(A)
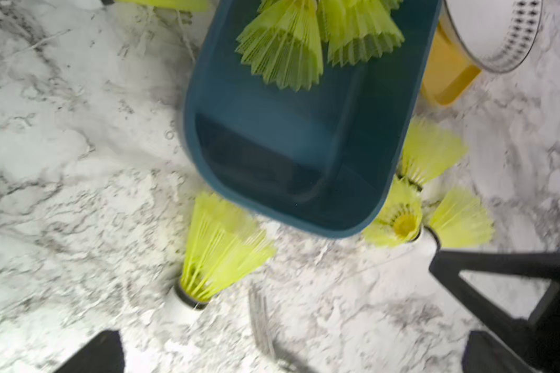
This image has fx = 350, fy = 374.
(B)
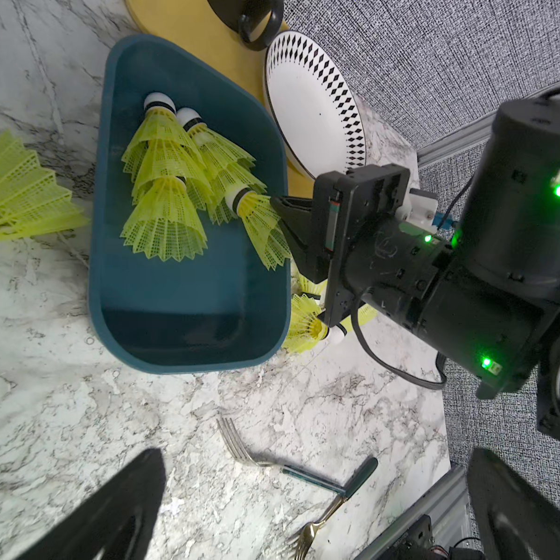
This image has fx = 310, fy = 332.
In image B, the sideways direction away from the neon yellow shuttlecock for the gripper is right.
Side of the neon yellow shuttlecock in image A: right.
